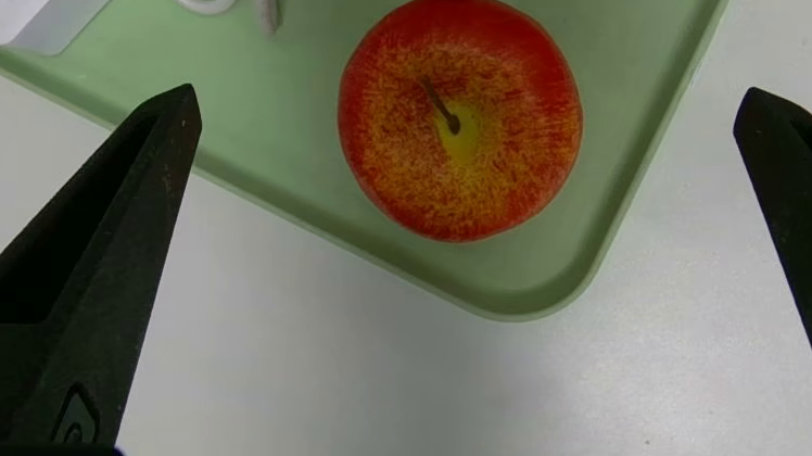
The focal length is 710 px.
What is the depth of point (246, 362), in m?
0.289
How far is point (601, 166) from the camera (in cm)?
26.3
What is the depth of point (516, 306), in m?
0.270
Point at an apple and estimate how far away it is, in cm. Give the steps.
Pixel: (458, 87)
Opposite edges: (403, 6), (514, 226)
Apparent span = √((514 − 403)² + (226 − 6)²) = 246 px
True span ≈ 7.3 cm
Depth = focal length × true span ÷ apparent span = 710 × 7.3 ÷ 246 = 21.1 cm
